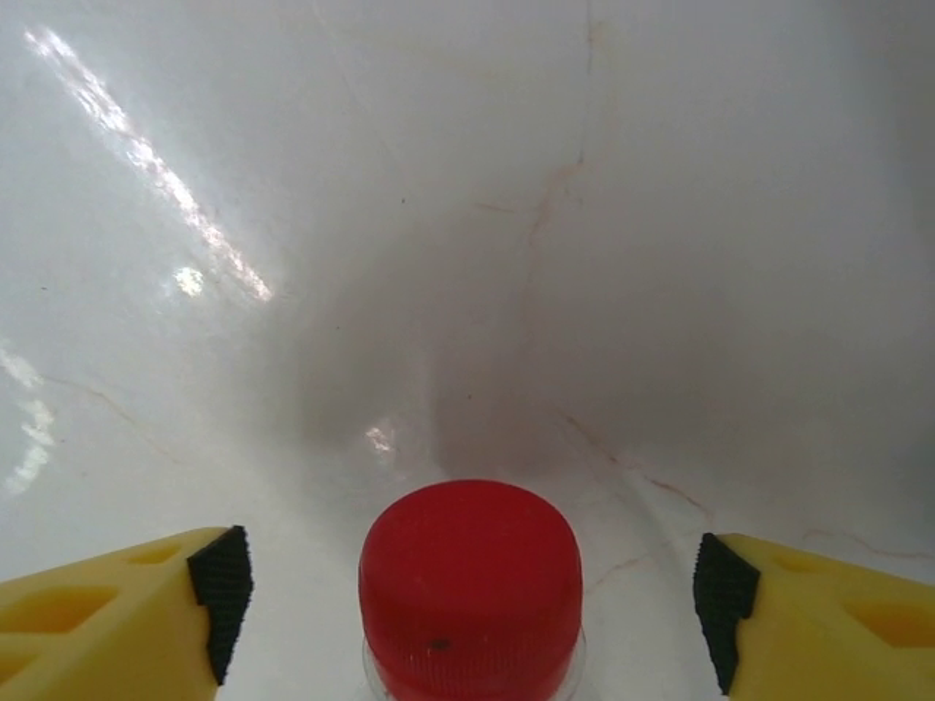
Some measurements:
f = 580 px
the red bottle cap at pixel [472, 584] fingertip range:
0.008 metres
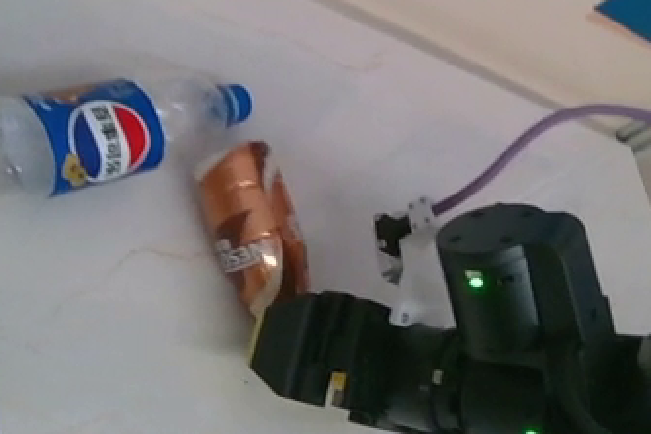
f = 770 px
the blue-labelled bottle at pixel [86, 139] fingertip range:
0.377 metres
